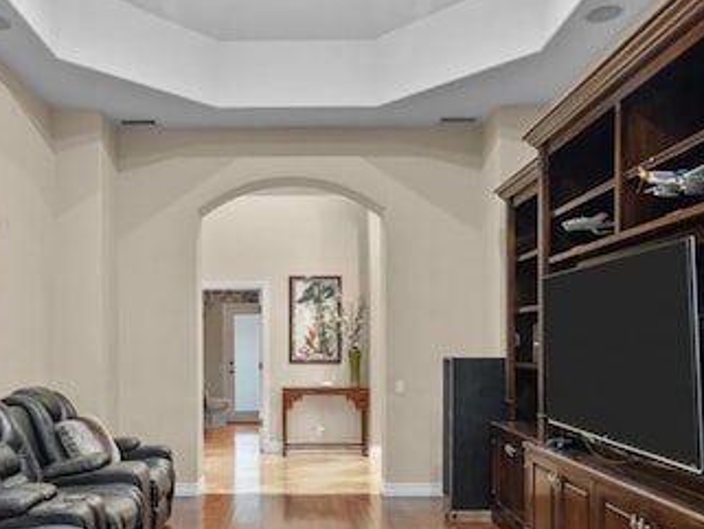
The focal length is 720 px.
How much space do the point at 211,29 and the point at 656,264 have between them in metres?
3.96

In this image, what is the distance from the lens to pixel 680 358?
2.94m

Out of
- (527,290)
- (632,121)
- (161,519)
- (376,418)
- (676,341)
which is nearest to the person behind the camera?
(676,341)

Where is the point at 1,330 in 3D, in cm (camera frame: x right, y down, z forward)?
(-249, 47, 491)

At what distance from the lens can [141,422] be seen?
6355 millimetres

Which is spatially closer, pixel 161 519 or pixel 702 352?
pixel 702 352

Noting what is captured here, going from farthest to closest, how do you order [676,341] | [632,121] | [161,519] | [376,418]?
[376,418] > [161,519] > [632,121] > [676,341]

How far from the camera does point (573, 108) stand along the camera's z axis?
4.10 m

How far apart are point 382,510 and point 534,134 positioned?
324 cm

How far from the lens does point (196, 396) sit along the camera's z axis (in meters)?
6.45

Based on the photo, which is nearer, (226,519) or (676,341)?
(676,341)

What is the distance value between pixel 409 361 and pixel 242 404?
7.67m

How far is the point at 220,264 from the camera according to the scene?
9844 millimetres

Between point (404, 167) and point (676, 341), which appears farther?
point (404, 167)

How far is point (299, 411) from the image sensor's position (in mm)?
9299

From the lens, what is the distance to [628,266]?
3.42 metres

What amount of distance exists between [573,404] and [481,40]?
2.73 m

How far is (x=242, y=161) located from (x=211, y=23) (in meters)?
1.35

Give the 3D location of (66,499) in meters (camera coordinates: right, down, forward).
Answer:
(-1.46, 1.20, 3.48)

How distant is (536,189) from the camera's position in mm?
5191

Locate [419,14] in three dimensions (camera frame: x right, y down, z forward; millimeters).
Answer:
(482, -1834, 5655)

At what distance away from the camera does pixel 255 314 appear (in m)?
13.8

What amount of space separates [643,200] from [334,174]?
3.41 metres
